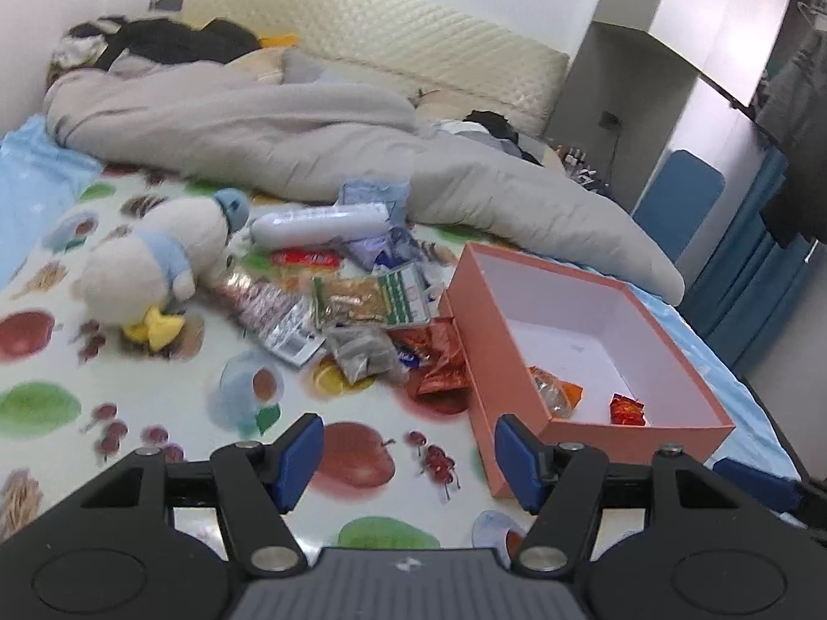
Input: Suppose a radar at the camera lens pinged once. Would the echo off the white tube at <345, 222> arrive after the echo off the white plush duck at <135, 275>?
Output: yes
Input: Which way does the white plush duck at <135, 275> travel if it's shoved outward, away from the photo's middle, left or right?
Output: left
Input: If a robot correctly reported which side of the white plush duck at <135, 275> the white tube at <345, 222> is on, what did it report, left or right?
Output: right
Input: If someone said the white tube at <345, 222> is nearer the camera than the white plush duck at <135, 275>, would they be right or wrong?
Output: wrong
